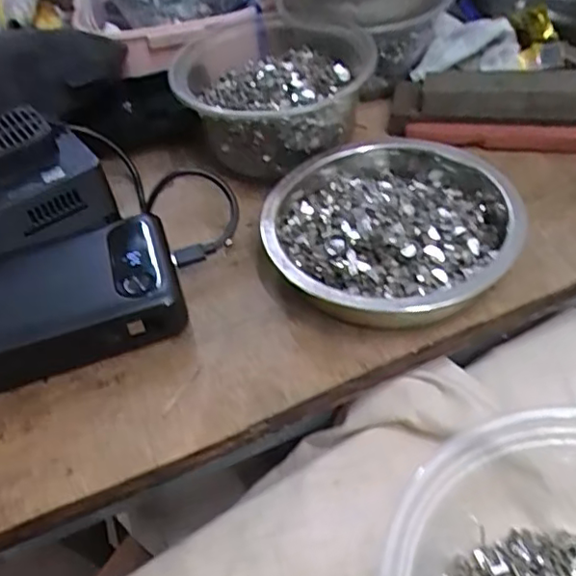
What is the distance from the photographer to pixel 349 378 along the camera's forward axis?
26.3cm

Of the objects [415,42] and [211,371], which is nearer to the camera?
[211,371]

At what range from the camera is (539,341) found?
0.312m

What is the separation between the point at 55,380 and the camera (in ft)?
0.917

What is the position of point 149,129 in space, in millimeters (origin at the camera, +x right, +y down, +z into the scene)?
(-90, -103, 394)

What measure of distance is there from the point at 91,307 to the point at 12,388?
0.053 m

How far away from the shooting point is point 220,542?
253 mm

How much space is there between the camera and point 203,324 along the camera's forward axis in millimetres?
294

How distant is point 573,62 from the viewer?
1.179ft

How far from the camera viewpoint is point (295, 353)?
0.276 metres

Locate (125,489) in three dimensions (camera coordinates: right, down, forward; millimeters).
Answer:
(-66, 82, 246)

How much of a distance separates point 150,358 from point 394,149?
172 mm

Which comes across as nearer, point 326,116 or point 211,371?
point 211,371

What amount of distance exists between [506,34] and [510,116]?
0.049 meters

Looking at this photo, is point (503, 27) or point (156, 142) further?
point (156, 142)

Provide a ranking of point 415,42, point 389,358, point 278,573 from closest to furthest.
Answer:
1. point 278,573
2. point 389,358
3. point 415,42

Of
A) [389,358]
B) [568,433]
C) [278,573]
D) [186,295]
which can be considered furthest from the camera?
[186,295]

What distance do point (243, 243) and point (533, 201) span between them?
159mm

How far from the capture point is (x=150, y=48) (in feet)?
1.279

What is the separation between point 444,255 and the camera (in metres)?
0.274

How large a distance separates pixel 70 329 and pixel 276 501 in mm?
119

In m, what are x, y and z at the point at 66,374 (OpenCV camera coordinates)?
(-0.103, 0.040, 0.281)

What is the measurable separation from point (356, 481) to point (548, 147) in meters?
0.226
